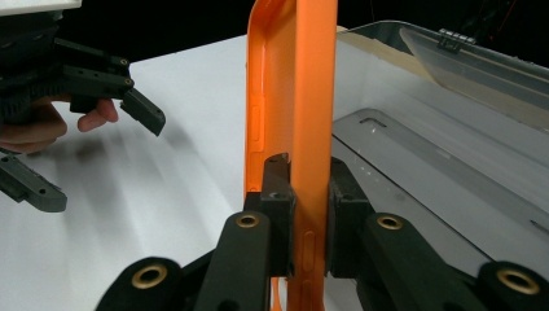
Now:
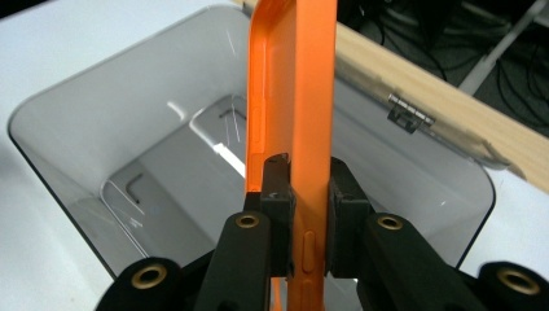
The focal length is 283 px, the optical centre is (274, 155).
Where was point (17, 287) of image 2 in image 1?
[186, 221]
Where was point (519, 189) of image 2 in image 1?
out of view
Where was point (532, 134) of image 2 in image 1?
out of view
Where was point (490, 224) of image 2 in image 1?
out of view
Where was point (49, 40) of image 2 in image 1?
[214, 63]
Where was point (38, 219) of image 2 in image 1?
[203, 175]
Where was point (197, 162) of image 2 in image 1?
[342, 153]
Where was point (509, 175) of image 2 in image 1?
out of view
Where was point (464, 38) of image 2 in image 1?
out of view
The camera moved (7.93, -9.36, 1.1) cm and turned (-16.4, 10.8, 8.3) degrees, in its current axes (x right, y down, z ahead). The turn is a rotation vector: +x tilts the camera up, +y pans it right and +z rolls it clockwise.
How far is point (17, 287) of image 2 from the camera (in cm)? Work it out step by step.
Same point in image 1: (186, 221)
Lens distortion: small
Corrected for the turn = (186, 221) rotated by (16.4, -10.8, -8.3) degrees = (132, 157)
Parallax in y = 157 - 287 = -130 px
Pixels from centre = 157 - 155 = 2 px
Depth = (focal length * move down - pixels from centre * move ahead) / parallax = (283 * (-9.36) - 2 * 1.1) / (-130) = (-2648.88 - 2.2) / (-130) = -2651.08 / (-130) = 20.4 cm
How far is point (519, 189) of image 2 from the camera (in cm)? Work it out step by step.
Same point in image 1: out of view, so can't triangulate
Depth ≈ 25.8 cm
